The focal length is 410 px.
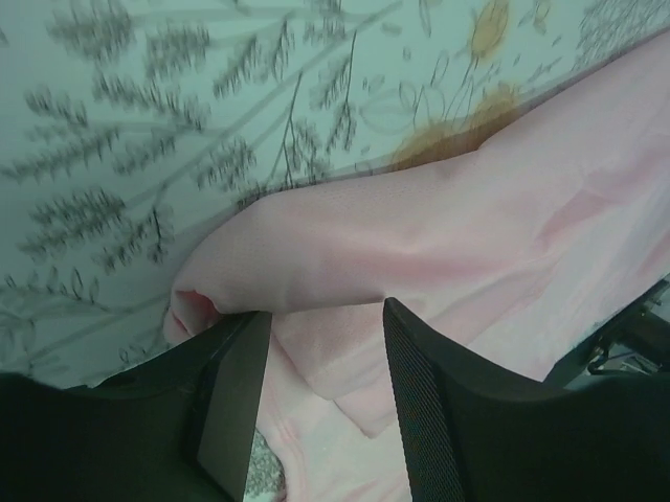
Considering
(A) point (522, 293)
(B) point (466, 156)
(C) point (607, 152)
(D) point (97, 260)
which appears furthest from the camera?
(A) point (522, 293)

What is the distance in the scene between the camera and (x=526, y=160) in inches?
7.22

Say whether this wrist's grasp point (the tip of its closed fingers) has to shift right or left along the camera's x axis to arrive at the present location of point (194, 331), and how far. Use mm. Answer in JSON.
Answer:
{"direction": "left", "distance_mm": 41}

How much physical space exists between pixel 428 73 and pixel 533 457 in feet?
0.414

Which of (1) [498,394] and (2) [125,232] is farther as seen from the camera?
(2) [125,232]

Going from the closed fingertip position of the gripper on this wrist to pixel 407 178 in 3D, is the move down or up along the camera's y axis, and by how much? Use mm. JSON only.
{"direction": "up", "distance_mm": 46}

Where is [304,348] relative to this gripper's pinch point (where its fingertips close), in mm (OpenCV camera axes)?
(-8, 19, 13)

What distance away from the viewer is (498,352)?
12.93 inches

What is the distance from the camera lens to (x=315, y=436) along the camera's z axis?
22.4 cm

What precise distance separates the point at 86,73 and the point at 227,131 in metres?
0.035

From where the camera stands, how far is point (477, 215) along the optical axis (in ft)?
0.590

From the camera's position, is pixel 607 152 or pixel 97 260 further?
pixel 607 152

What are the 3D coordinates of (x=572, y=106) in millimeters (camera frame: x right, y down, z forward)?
(113, -69, 187)

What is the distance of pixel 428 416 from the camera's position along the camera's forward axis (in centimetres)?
8.0

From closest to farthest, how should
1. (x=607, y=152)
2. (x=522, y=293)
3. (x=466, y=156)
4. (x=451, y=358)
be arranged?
(x=451, y=358), (x=466, y=156), (x=607, y=152), (x=522, y=293)

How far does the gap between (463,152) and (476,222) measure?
0.103ft

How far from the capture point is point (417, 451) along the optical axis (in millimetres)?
90

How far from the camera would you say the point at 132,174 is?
0.102 metres

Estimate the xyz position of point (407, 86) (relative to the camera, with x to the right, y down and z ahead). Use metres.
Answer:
(0.027, -0.056, 0.137)

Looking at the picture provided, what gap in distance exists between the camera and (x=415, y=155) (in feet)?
0.514

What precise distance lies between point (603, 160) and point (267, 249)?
0.682 ft

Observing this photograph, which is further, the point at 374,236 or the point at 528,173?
the point at 528,173

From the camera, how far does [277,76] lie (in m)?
0.110

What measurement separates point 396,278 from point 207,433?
0.101 metres

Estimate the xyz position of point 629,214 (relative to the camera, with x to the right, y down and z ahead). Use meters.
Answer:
(0.240, -0.032, 0.321)

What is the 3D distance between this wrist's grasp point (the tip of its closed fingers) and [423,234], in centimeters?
4.9

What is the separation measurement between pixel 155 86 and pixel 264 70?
0.028 metres
